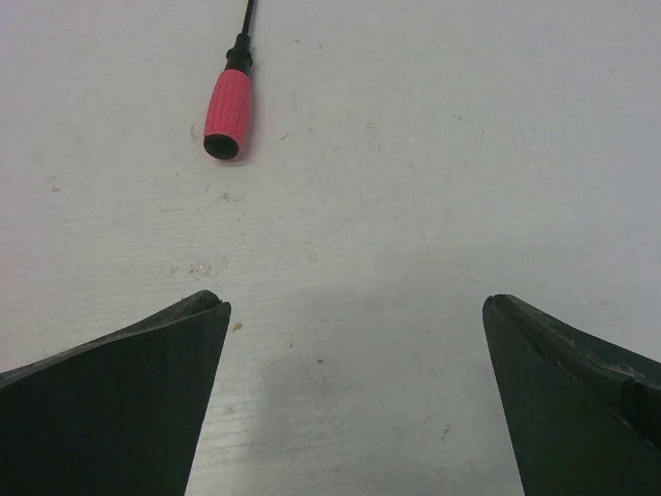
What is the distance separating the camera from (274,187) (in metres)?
0.249

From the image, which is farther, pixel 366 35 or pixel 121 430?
pixel 366 35

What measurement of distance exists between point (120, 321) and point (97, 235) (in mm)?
51

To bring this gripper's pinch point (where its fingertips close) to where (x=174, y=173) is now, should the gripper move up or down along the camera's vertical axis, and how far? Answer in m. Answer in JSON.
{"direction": "up", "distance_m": 0.060}

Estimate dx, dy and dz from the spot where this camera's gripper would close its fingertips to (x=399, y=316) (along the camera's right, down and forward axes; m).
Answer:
(0.025, 0.015, 0.064)

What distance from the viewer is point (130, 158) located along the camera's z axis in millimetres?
261

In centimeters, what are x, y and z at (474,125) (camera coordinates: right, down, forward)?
(8.7, -7.4, 26.5)

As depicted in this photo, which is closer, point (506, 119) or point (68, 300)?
point (68, 300)

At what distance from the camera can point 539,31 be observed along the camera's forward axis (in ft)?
0.989

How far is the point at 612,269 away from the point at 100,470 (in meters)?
0.234

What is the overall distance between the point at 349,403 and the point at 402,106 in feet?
0.579

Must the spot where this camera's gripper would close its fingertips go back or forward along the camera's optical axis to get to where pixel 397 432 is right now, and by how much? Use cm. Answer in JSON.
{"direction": "forward", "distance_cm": 4.1}

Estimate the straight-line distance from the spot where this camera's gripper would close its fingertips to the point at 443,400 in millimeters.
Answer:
79

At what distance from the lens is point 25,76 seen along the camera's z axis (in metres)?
0.292

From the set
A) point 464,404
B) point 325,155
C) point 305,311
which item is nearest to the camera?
point 464,404

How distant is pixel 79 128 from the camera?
272 mm

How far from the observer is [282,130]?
0.267 m

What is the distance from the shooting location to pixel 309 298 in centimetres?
21.9

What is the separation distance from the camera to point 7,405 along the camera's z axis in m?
0.063

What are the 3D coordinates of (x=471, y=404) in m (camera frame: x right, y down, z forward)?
(0.063, 0.069, 0.194)

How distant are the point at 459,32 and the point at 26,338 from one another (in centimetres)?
31.0

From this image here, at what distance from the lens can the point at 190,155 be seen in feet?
0.854

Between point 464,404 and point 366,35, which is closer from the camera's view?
point 464,404

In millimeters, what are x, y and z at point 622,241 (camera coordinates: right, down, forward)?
(156, -4, 227)

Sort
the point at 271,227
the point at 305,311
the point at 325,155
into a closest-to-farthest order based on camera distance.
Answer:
the point at 305,311
the point at 271,227
the point at 325,155

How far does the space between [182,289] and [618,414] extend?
19.4 centimetres

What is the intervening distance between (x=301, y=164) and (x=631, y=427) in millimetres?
212
